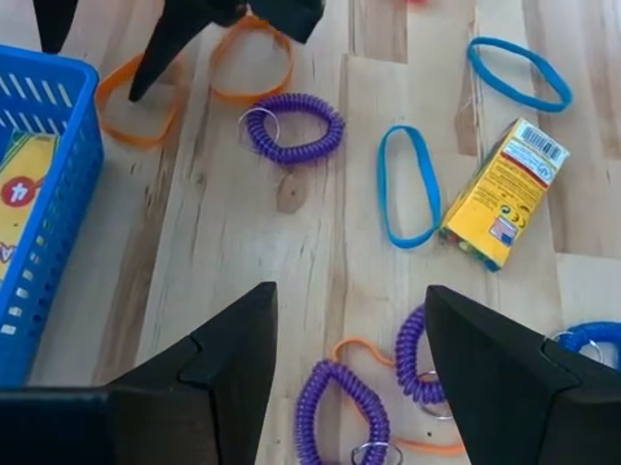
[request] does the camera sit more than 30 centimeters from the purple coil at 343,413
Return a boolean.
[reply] false
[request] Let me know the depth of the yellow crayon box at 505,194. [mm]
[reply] 233 millimeters
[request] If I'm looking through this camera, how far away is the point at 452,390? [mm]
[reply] 91 millimeters
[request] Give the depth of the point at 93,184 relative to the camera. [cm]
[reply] 21.8 centimeters
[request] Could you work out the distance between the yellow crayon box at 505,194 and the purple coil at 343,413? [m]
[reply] 0.147 meters
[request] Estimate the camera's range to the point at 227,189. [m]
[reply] 0.229 meters
